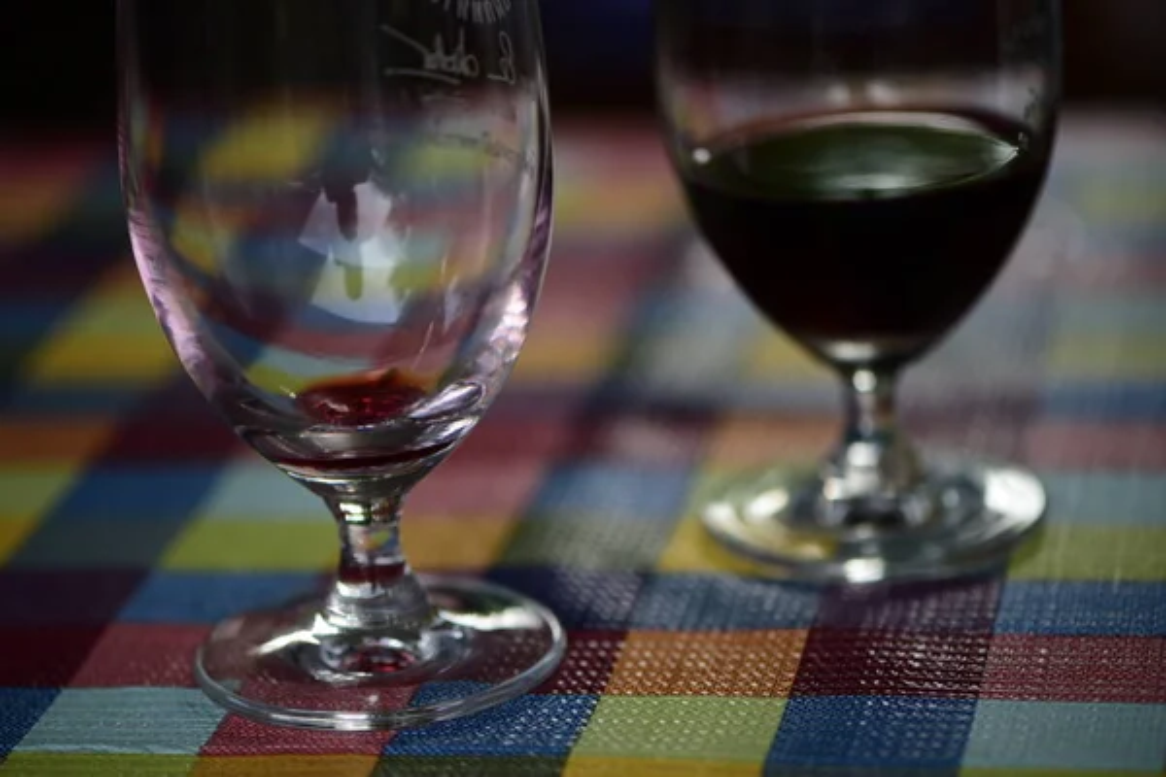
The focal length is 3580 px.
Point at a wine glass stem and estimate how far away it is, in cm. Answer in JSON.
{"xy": [871, 443], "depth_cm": 68.2}
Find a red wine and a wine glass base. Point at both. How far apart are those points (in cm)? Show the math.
Red wine: pixel (865, 220), depth ~ 64.2 cm
Wine glass base: pixel (381, 663), depth ~ 60.5 cm
Difference in the image plane ~ 11.4 cm
Depth difference = 64.2 - 60.5 = 3.7 cm
Distance = sqrt(difference in the image plane**2 + depth difference**2) = sqrt(11.4**2 + 3.7**2) = 12.0 cm
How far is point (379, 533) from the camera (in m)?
0.613
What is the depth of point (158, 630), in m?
0.635
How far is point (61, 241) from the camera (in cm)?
88.2
